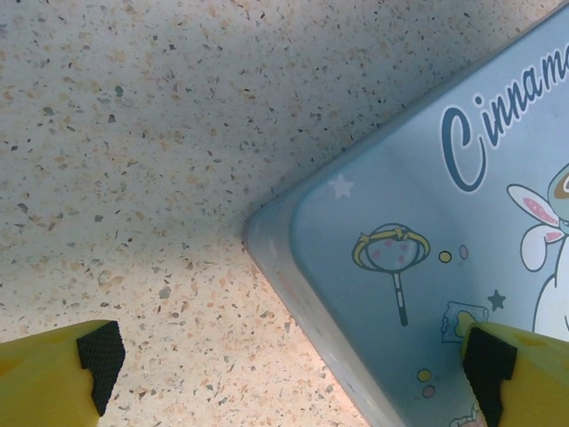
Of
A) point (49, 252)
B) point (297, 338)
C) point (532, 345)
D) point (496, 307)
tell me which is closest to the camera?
point (532, 345)

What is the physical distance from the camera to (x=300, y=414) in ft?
0.499

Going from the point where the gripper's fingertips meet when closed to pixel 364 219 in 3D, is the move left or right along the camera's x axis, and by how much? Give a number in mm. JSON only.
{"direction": "right", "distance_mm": 18}

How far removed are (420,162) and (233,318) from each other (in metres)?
0.099

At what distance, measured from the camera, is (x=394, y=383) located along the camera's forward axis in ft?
0.280

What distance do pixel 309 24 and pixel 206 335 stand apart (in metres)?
0.152

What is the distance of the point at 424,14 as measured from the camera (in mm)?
190

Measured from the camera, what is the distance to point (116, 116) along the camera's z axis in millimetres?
139

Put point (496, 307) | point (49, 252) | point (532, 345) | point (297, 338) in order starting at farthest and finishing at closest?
point (297, 338) > point (49, 252) > point (496, 307) > point (532, 345)

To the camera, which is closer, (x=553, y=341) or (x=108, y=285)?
(x=553, y=341)

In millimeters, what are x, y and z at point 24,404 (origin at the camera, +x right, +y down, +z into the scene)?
(-47, 35, 62)

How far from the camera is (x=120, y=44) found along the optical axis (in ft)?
0.463

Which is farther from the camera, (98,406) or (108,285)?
(108,285)

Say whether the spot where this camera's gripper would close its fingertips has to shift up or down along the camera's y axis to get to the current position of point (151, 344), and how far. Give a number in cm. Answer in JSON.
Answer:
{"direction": "down", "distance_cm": 1.8}

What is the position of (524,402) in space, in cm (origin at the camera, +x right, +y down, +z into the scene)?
(4.9, 3.9, 7.0)

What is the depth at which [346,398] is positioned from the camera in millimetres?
159

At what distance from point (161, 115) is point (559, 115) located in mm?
143

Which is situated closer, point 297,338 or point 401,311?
point 401,311

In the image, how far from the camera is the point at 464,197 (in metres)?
0.094

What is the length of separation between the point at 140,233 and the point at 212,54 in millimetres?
84

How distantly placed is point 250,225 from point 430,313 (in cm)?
8.0

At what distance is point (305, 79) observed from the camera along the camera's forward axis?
165 millimetres

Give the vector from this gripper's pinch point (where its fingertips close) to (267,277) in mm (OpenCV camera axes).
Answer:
(-9, -7, 54)

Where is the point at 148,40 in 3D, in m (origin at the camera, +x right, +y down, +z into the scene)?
(-0.057, -0.073, 0.145)

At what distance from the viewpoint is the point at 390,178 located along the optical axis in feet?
0.288

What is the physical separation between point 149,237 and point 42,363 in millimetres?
75

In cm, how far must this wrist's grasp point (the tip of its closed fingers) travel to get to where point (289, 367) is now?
6.8
